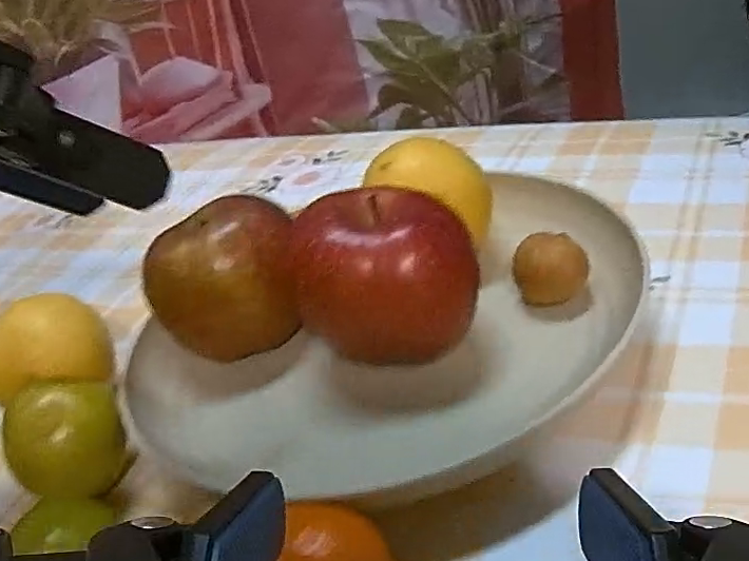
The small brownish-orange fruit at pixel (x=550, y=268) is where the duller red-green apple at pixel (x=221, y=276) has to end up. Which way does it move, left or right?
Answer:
right
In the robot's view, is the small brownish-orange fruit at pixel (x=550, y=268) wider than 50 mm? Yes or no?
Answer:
no
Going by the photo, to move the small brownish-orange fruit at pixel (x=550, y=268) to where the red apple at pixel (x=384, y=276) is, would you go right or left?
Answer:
left
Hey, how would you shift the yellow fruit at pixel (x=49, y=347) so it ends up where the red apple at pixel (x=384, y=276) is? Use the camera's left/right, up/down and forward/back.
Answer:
131 mm to the right, 25 mm up, 26 mm back
